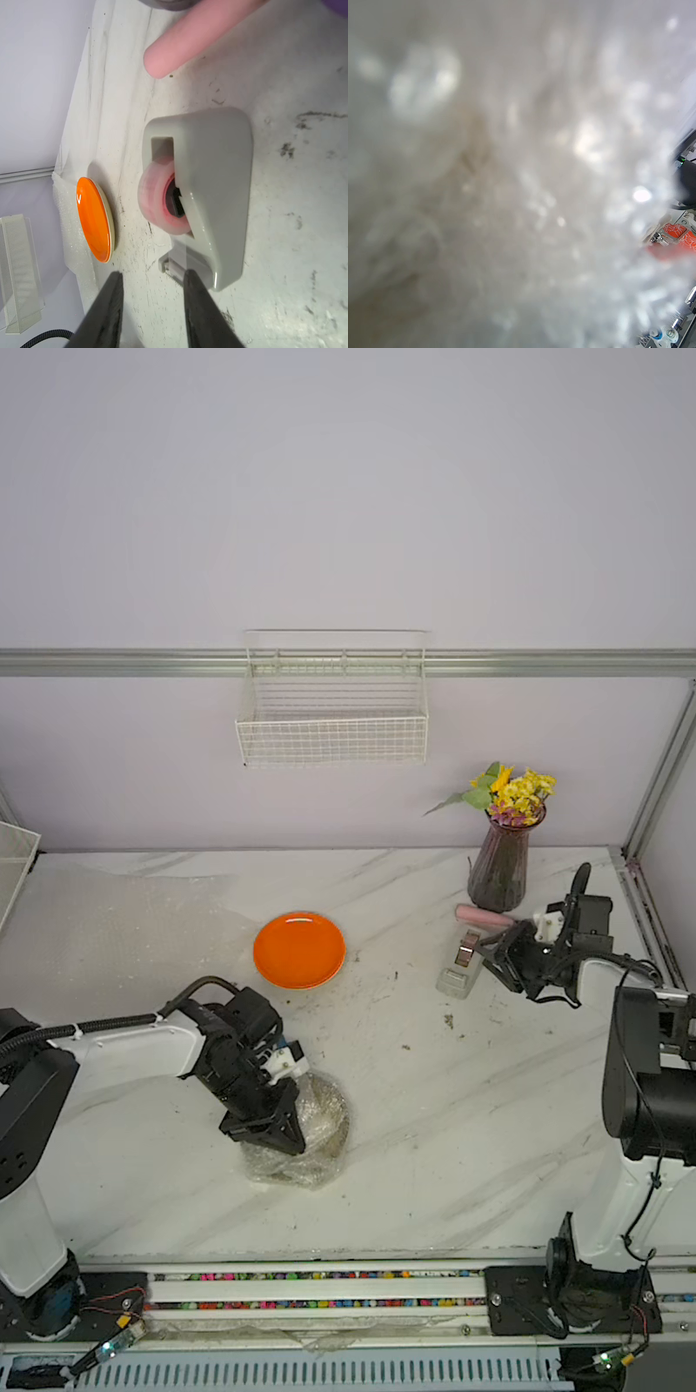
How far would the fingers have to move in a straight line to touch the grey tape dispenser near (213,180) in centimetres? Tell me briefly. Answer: The Euclidean distance from the gripper fingertips to the grey tape dispenser near (213,180) is 6.2cm.
